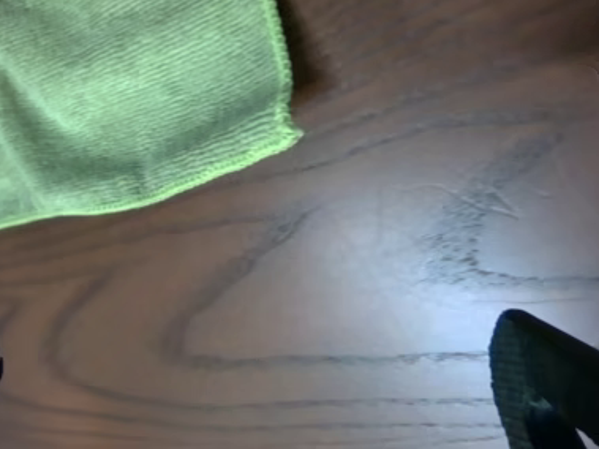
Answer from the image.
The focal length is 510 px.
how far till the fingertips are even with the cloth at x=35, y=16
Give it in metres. ~0.146 metres
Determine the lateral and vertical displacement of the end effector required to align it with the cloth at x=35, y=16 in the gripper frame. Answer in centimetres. left 8.4 centimetres, up 3.8 centimetres
